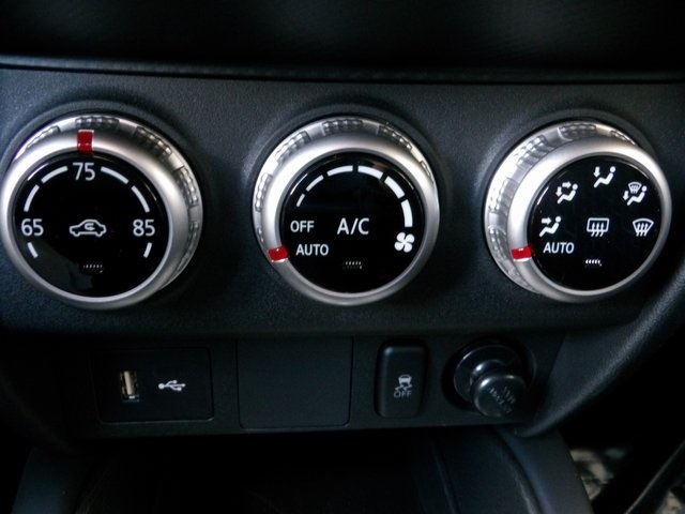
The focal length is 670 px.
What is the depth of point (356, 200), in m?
0.197
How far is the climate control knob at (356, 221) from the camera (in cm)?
20.6
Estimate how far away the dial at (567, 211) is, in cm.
21.4
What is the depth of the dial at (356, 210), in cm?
20.6
